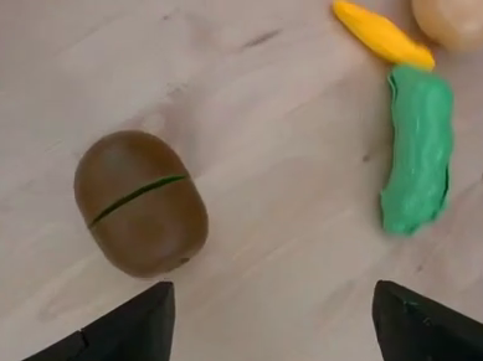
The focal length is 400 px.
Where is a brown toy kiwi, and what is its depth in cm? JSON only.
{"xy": [137, 192], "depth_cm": 16.0}
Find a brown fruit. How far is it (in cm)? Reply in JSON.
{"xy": [464, 24], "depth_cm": 20.9}
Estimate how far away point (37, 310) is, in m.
0.197
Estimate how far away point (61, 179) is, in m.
0.200
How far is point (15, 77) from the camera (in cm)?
19.9
